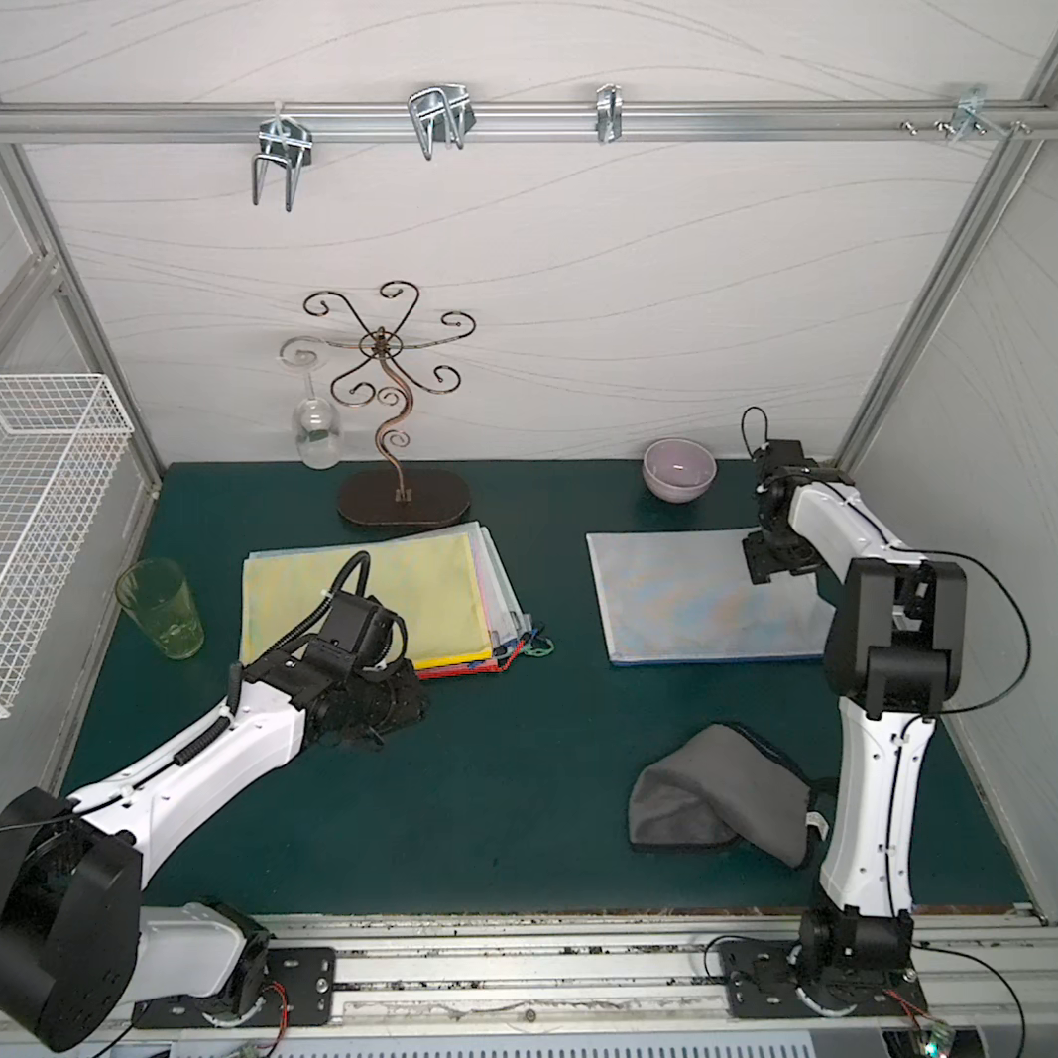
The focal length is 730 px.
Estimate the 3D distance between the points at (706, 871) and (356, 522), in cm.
69.5
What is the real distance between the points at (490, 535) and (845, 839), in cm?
64.0
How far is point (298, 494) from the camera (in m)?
1.192
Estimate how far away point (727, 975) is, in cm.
75.4
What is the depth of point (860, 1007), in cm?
73.8
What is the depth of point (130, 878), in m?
0.418
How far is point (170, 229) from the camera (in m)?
0.941
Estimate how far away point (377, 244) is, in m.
0.963
